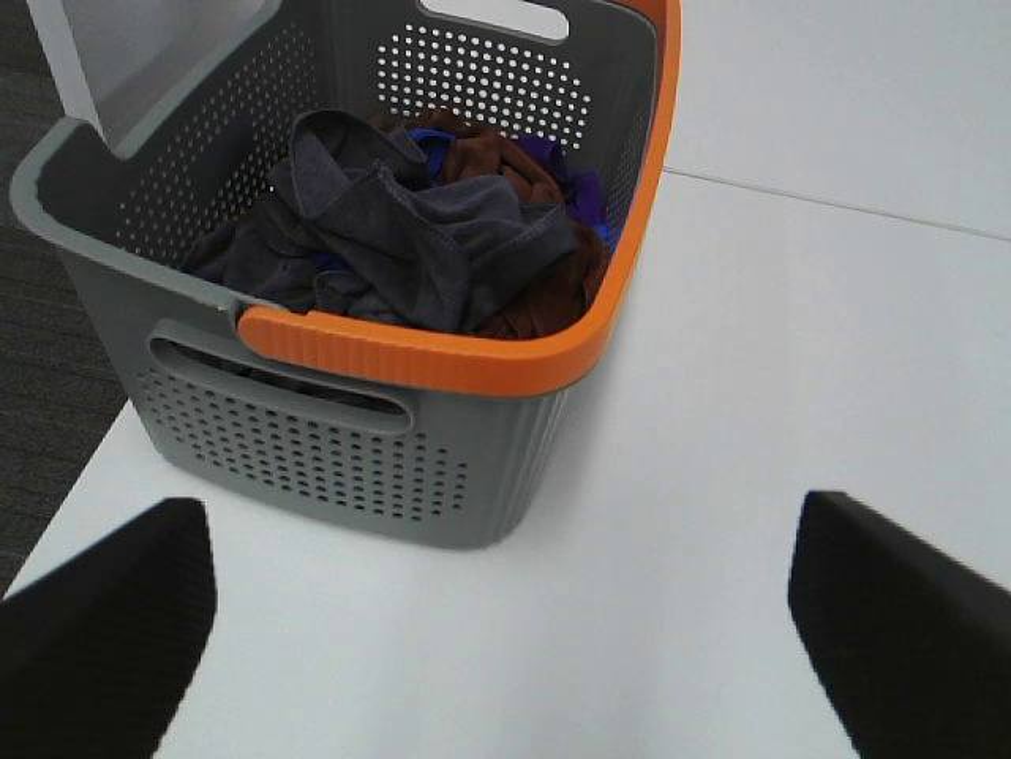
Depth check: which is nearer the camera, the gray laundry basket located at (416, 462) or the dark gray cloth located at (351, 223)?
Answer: The gray laundry basket
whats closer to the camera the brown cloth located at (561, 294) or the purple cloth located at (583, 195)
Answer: The brown cloth
